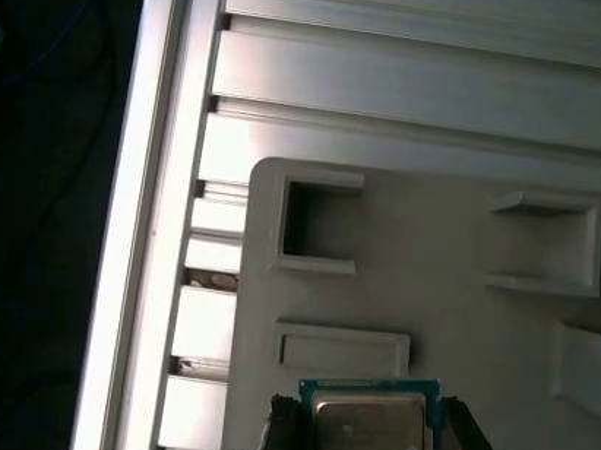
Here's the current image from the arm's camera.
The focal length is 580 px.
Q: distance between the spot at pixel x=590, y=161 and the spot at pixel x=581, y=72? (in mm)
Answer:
43 millimetres
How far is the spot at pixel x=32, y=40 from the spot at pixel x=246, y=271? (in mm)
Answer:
1067 millimetres
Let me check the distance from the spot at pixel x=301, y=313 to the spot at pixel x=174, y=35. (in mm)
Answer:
141 millimetres
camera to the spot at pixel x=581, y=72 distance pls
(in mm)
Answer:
265 millimetres
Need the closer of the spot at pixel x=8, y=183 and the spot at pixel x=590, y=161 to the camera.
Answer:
the spot at pixel x=590, y=161
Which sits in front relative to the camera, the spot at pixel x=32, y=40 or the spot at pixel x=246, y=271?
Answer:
the spot at pixel x=246, y=271
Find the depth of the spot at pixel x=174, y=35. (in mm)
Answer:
270 millimetres
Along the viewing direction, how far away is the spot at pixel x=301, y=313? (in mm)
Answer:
255 millimetres
